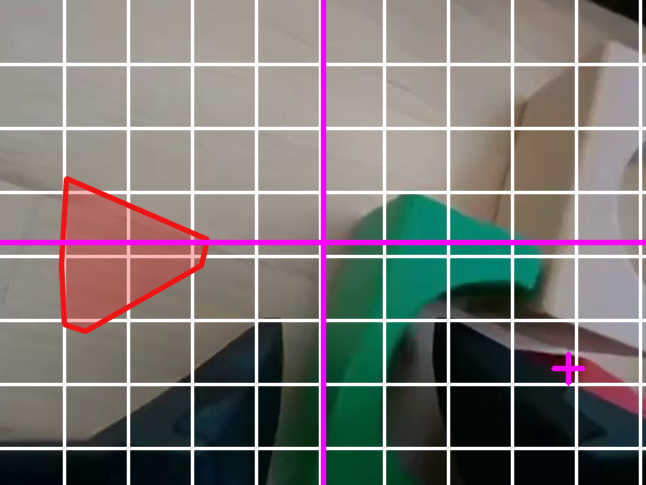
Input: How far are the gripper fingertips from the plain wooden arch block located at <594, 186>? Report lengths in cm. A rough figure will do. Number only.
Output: 6
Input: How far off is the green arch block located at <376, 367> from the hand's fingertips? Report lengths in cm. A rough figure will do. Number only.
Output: 2
